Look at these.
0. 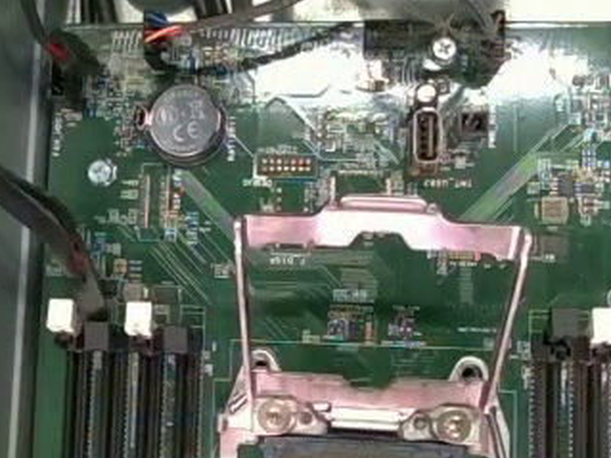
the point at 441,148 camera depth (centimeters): 20.6
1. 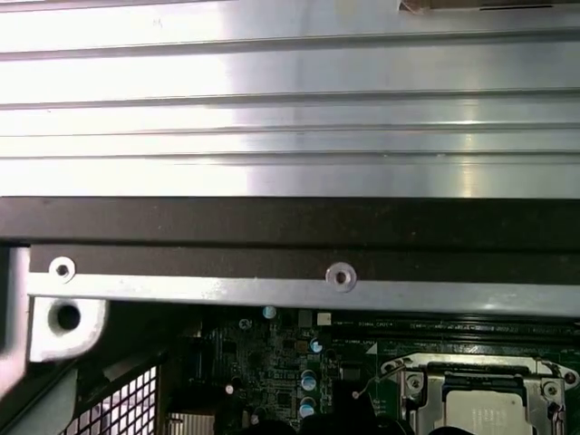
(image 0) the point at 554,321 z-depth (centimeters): 20.2
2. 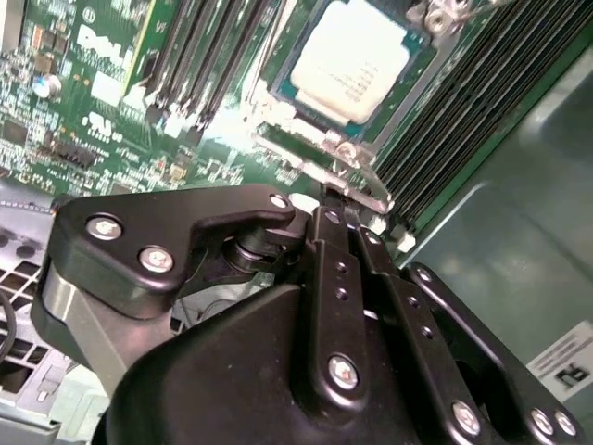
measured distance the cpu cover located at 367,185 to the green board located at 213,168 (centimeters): 8.4
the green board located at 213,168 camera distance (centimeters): 19.8
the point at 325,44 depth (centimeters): 15.9
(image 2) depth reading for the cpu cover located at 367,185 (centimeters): 19.9
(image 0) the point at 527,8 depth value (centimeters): 21.3
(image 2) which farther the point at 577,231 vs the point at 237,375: point at 577,231
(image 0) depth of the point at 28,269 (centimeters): 20.5
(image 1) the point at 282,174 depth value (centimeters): 21.4
